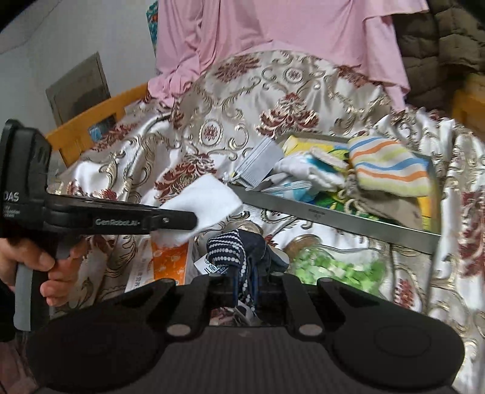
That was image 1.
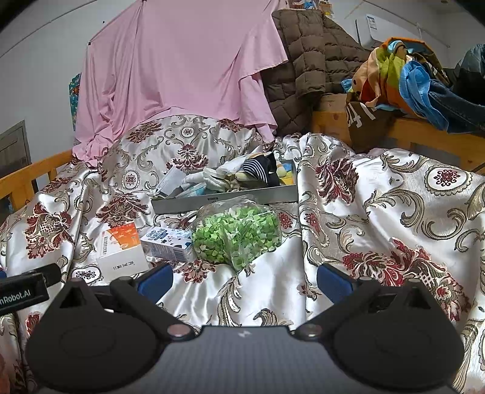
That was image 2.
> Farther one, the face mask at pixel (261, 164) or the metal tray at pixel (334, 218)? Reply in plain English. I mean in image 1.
Of the face mask at pixel (261, 164) and the metal tray at pixel (334, 218), the one farther from the camera is the face mask.
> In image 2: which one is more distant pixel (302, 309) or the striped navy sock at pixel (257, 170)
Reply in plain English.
In terms of distance to the camera, between pixel (302, 309) and the striped navy sock at pixel (257, 170) the larger belongs to the striped navy sock at pixel (257, 170).
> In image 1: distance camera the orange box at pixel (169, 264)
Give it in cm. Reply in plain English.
The distance from the camera to the orange box at pixel (169, 264) is 25.6 cm.
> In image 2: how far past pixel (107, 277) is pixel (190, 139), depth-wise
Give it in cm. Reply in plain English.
Compared with pixel (107, 277), pixel (190, 139) is farther from the lens by 52.2 cm.
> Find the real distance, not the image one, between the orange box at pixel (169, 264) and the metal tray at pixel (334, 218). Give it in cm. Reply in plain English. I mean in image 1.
The distance from the orange box at pixel (169, 264) to the metal tray at pixel (334, 218) is 22.3 cm.
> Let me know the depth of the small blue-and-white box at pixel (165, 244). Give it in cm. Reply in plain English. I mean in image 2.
Measured from the camera, the small blue-and-white box at pixel (165, 244) is 36.1 cm away.
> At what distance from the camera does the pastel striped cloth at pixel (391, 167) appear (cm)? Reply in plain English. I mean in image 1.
The photo places the pastel striped cloth at pixel (391, 167) at a depth of 29.7 cm.
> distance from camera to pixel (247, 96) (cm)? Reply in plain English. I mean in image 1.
Pixel (247, 96) sits 56.2 cm from the camera.
